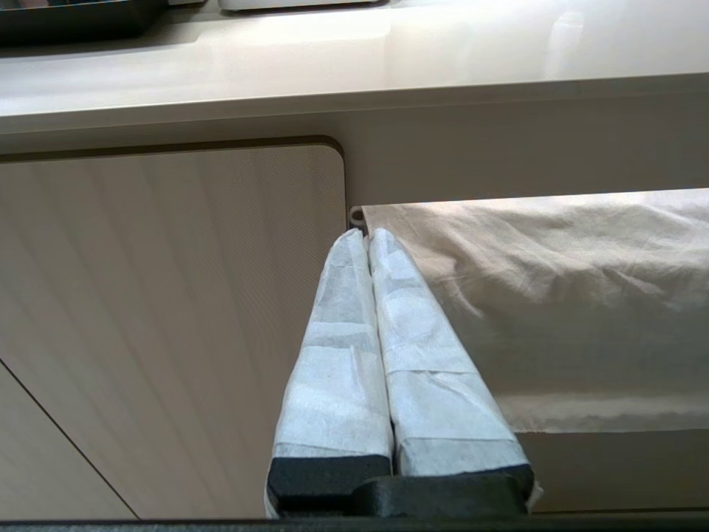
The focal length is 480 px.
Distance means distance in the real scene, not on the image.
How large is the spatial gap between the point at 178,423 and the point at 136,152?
410 millimetres

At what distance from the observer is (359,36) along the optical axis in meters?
0.451

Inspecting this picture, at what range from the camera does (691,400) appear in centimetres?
71.9

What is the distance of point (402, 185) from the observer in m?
0.423

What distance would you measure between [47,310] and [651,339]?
77.8 cm

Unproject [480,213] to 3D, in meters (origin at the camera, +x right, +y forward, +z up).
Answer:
(0.180, 0.703, 0.075)

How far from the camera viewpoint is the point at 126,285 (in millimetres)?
459

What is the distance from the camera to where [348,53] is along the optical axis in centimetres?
41.7

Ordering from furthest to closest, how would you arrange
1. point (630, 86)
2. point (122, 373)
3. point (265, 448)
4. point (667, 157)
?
point (265, 448)
point (122, 373)
point (667, 157)
point (630, 86)

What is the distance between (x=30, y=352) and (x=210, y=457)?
305 mm

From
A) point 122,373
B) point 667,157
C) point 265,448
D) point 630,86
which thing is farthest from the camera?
point 265,448

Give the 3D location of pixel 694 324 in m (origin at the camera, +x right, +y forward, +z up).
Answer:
(0.475, 0.697, -0.082)

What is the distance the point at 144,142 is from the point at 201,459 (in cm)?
52.8

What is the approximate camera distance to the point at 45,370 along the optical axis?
55.1cm

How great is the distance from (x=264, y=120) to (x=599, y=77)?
0.809 feet

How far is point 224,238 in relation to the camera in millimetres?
426

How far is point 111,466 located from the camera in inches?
28.40

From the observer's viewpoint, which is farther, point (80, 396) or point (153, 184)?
point (80, 396)

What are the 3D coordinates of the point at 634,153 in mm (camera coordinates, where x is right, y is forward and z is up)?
(231, 411, 93)

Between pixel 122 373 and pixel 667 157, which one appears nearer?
pixel 667 157

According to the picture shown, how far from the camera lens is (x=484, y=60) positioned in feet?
1.282

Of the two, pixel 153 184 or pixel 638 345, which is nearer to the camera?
pixel 153 184

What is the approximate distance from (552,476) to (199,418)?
2.010 feet
